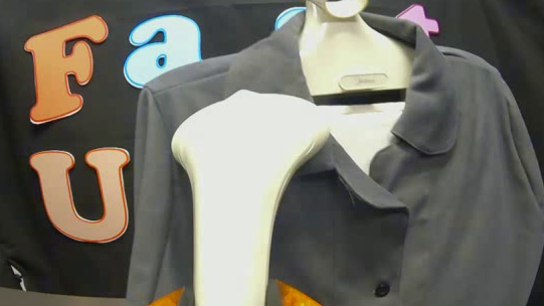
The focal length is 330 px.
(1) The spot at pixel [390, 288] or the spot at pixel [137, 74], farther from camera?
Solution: the spot at pixel [137, 74]
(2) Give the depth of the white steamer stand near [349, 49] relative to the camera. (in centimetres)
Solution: around 30.5 centimeters
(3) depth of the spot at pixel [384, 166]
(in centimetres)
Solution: around 27.7 centimeters
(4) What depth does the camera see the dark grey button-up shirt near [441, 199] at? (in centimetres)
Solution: around 29.1 centimeters
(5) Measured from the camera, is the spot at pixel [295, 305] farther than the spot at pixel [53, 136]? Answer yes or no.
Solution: no
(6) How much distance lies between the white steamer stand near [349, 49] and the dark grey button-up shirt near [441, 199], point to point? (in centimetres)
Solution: around 19.0 centimeters
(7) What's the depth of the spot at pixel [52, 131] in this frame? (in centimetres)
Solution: around 84.7 centimeters
